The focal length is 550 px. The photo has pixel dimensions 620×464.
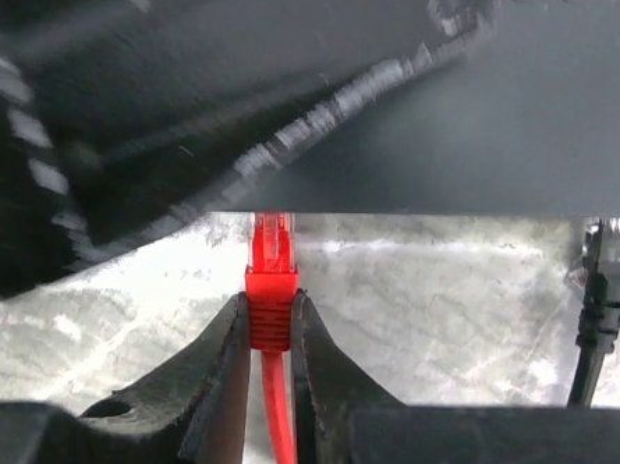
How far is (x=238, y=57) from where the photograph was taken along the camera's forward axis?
6.8 centimetres

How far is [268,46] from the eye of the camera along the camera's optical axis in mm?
70

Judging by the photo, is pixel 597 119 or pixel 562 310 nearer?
pixel 597 119

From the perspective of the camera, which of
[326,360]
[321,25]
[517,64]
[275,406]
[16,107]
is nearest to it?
[16,107]

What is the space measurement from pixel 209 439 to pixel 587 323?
0.110 meters

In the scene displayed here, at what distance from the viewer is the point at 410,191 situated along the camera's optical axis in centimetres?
12.5

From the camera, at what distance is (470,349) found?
0.159 m

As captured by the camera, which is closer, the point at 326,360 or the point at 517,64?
the point at 326,360

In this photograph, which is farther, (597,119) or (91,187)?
(597,119)

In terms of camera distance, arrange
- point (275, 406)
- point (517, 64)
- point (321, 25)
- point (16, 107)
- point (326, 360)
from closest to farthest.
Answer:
point (16, 107) < point (321, 25) < point (326, 360) < point (517, 64) < point (275, 406)

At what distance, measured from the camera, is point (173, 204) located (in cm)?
6.7

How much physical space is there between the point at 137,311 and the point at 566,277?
0.122 m

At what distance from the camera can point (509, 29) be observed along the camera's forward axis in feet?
0.389

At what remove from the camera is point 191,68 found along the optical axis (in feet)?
0.212

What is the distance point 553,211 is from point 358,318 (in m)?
0.059

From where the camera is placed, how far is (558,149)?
0.124 meters

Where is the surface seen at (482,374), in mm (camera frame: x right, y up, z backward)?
(50, -41, -161)

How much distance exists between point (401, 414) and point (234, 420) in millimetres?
79

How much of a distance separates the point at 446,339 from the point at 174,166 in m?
0.114

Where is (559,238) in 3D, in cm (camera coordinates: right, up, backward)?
(6.9, -0.2, -15.3)

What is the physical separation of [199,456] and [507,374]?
0.118 m

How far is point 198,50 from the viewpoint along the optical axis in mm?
65

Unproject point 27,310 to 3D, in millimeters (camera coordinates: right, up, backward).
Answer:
(-81, -22, -153)
